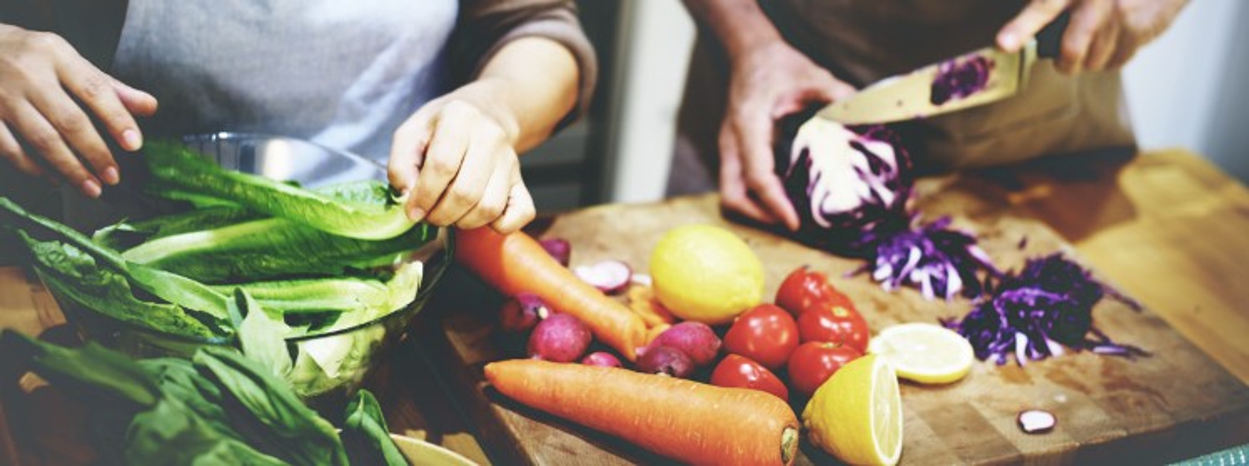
Question: how far away is the chef's knife @ (947,84) from the camera in this shot
Use a full sentence.
Answer: In this image, the depth of the chef's knife @ (947,84) is roughly 1.26 m.

Question: What margin of depth does point (805,234) have over point (506,181)? Use a full sentence.
Answer: The additional distance from the camera to point (805,234), beyond point (506,181), is 0.25 m.

Question: Tell me the distance from the camera to point (817,318). Tell me briefly.
Answer: The scene depth at point (817,318) is 1.08 m.

Question: Camera distance of point (1064,194)? Tell me briefly.
Answer: The camera's distance to point (1064,194) comes out to 1.40 m.

Question: Please estimate how far the chef's knife @ (947,84) lies from point (506,181). Use a full sentence.
Answer: Measured in 3D, the distance from the chef's knife @ (947,84) to point (506,181) is 0.42 m.

